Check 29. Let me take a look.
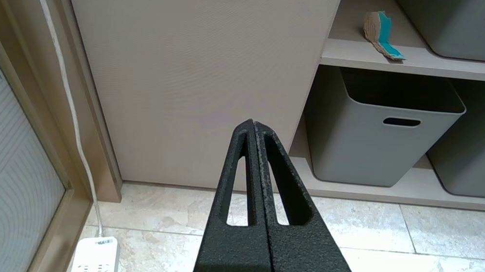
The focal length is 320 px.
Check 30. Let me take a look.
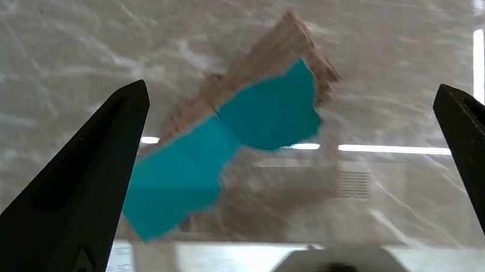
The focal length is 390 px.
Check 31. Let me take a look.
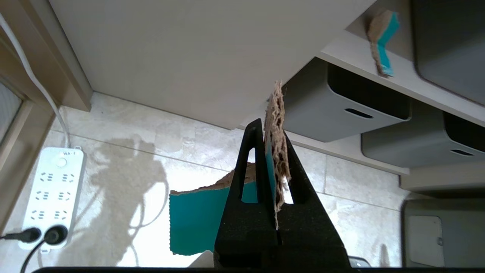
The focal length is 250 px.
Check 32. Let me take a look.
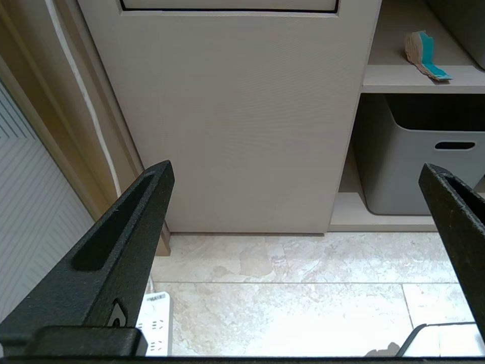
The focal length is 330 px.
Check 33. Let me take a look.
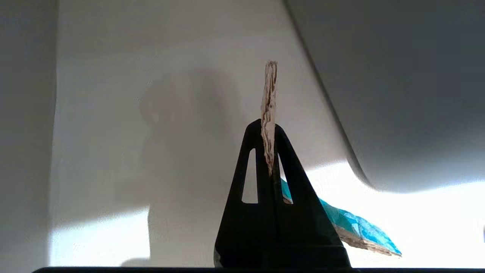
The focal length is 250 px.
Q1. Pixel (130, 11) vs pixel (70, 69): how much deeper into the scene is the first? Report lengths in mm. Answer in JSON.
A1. {"result_mm": 36}

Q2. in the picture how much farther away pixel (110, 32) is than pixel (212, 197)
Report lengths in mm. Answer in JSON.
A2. {"result_mm": 57}

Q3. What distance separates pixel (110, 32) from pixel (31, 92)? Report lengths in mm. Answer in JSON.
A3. {"result_mm": 89}

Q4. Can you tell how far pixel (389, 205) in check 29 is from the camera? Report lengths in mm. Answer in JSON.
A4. {"result_mm": 914}

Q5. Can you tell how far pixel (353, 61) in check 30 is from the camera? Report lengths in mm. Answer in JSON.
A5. {"result_mm": 197}

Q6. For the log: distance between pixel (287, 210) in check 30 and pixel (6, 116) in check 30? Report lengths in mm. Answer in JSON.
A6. {"result_mm": 139}

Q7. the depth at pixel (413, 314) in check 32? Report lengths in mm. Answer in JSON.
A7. {"result_mm": 713}

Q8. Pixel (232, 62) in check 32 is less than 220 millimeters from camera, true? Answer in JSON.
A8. {"result": false}

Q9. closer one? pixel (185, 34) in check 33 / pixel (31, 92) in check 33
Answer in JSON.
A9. {"result": "pixel (31, 92) in check 33"}

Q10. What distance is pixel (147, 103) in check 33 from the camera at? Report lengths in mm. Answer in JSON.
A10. {"result_mm": 213}

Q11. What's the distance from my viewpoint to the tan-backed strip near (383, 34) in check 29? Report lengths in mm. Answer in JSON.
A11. {"result_mm": 617}

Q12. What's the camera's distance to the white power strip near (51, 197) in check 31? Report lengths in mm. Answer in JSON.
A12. {"result_mm": 580}

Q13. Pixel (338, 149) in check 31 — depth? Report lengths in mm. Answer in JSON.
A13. {"result_mm": 890}

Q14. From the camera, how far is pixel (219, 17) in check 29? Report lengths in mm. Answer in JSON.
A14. {"result_mm": 499}

